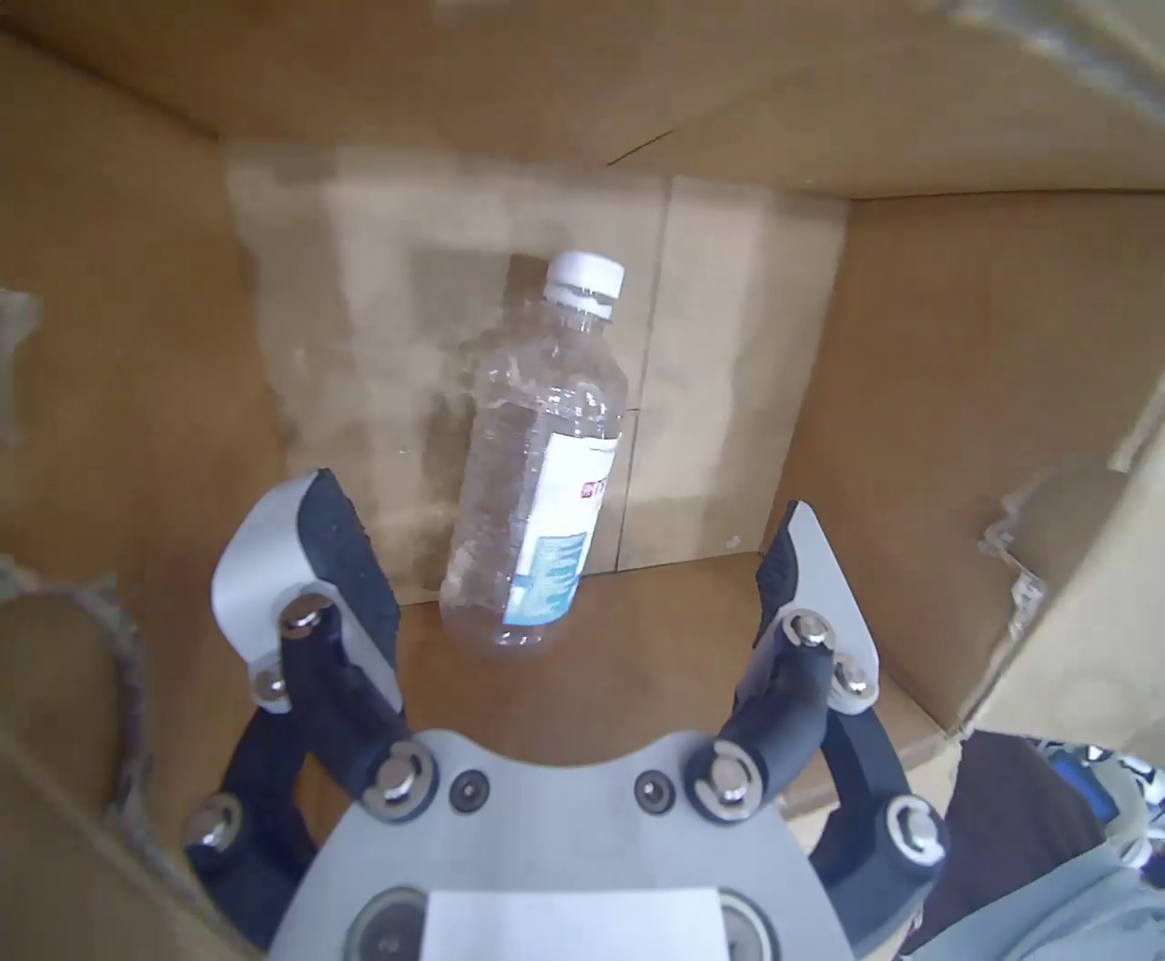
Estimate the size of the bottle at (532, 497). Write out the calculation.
Physical size ≈ 16.7 cm
Edges: (513, 646), (566, 253)
Apparent size = √((566 − 513)² + (646 − 253)²) = 397 px
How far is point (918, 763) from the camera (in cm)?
18.6
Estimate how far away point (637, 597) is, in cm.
26.9
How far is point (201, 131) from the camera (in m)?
0.12
